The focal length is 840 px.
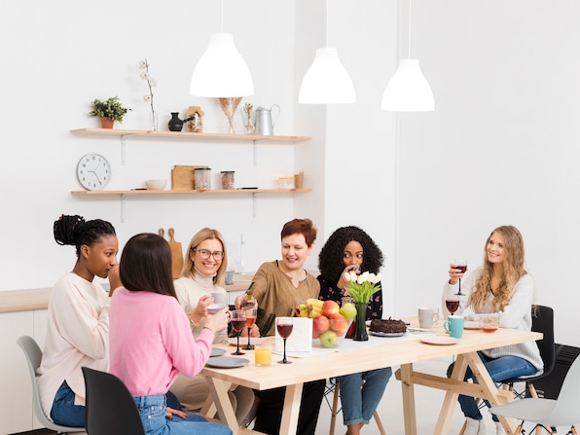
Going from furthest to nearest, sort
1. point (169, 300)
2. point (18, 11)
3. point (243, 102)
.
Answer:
point (243, 102) → point (18, 11) → point (169, 300)

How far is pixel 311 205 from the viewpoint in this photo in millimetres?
6731

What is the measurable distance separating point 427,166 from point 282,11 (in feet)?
5.59

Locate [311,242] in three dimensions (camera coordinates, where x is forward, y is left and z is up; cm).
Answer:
(438, -11, -13)

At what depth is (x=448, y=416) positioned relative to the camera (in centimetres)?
425

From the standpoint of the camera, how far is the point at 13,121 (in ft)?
17.6

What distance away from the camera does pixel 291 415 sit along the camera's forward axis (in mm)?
3332

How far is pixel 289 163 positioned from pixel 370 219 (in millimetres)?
800

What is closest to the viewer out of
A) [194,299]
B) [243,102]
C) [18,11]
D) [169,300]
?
[169,300]

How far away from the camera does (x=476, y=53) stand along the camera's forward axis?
6.36 metres

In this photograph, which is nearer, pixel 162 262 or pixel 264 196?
pixel 162 262

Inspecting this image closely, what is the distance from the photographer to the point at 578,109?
18.6 feet

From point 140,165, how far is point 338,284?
200 centimetres

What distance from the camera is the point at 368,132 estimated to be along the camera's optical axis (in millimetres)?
6858

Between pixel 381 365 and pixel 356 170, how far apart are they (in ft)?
11.5

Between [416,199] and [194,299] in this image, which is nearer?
[194,299]

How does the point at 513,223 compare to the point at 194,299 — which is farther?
the point at 513,223

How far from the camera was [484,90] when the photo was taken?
6304mm

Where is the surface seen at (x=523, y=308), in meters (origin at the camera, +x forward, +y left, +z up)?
(4.53, -1.25, -0.49)

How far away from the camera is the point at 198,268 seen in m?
4.06

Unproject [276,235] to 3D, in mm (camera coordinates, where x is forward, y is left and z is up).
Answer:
(6781, 106, -141)

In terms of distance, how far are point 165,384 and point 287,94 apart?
413 cm

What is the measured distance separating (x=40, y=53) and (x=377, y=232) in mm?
3015
